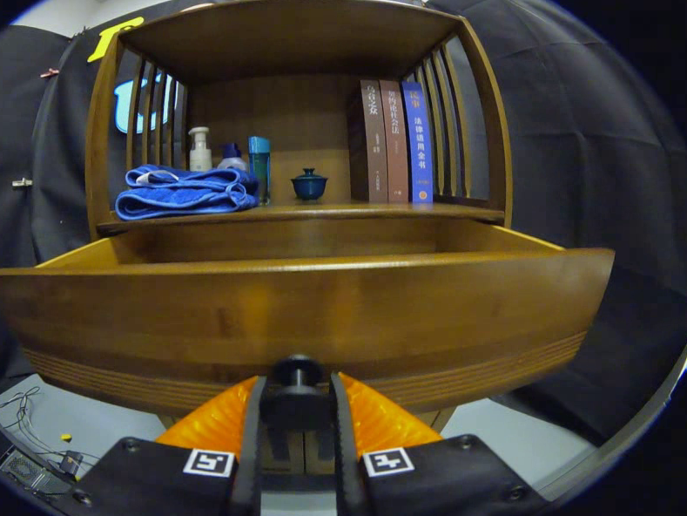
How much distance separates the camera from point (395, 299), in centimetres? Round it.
14 centimetres
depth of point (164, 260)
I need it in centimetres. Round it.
36 centimetres
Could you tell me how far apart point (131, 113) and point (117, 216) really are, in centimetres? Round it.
23 centimetres
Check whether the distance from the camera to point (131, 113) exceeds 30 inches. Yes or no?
no
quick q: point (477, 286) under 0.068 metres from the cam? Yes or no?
no
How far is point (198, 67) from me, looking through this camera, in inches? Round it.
16 inches
